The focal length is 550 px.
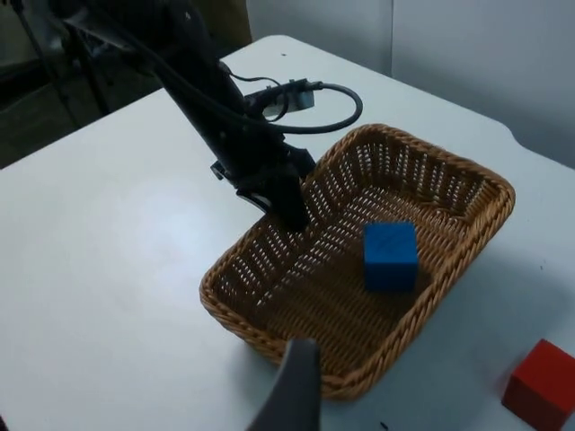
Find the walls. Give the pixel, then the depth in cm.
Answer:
[476,58], 80.4 cm

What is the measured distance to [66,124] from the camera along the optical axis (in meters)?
2.280

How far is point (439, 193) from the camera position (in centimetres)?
62.6

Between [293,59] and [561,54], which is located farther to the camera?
[293,59]

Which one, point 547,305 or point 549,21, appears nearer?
point 547,305

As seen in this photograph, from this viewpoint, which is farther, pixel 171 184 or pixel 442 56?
pixel 442 56

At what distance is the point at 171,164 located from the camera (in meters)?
0.776

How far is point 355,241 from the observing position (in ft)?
2.043

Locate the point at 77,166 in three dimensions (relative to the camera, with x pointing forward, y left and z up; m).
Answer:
(0.790, 0.299, 0.092)

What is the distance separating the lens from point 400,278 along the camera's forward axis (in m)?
0.544

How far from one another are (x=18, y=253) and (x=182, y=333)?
255mm

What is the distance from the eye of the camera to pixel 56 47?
7.274 ft

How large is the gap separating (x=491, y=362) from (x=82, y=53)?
1.835 m

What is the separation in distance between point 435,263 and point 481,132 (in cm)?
27.0

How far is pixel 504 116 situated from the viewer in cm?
81.3

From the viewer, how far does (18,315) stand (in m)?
0.604

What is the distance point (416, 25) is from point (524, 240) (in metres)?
0.415

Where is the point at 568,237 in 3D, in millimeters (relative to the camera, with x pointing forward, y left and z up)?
(615, -313, -7)
